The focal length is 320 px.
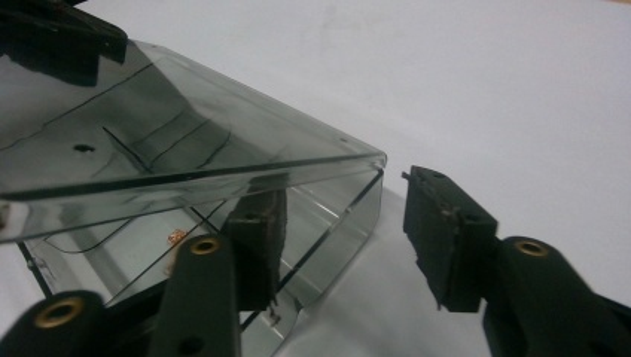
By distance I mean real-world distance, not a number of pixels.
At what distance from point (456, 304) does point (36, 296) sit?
0.685ft

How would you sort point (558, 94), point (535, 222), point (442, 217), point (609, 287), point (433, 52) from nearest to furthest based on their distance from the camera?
point (442, 217)
point (609, 287)
point (535, 222)
point (558, 94)
point (433, 52)

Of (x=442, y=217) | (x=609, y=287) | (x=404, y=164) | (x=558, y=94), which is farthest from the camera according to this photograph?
(x=558, y=94)

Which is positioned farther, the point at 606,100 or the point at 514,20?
the point at 514,20

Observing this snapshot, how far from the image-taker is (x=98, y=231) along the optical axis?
183 millimetres

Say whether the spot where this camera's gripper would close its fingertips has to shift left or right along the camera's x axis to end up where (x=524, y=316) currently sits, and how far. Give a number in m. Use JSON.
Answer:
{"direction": "right", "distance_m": 0.028}

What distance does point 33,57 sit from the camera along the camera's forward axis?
0.578ft

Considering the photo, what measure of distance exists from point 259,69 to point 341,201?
0.534 ft

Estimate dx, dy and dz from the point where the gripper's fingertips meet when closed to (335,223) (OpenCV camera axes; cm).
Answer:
(-0.1, 1.1, 1.2)

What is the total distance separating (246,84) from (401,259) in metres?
0.194

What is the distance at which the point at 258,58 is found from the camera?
11.72 inches

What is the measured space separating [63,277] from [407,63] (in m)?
0.273

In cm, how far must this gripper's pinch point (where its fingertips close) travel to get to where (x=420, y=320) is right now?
7.3

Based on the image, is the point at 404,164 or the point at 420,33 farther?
the point at 420,33

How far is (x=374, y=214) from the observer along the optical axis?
155mm

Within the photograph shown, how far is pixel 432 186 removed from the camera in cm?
9.0

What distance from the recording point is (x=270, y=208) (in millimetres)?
79

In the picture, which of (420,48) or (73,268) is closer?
(73,268)

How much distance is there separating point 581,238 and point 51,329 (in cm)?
20.0

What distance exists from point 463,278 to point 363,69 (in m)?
0.222

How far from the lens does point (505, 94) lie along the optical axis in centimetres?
22.7

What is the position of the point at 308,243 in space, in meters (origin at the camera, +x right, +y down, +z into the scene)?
(-0.003, 0.034, 0.169)

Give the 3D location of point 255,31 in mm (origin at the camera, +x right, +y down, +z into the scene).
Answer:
(-62, -151, 333)

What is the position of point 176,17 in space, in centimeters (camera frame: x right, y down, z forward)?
(-16.6, -19.3, 38.5)

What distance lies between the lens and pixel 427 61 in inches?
10.35

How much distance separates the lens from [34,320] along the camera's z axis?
0.053m

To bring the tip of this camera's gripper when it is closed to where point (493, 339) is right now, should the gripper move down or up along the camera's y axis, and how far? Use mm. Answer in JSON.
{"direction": "down", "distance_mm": 28}
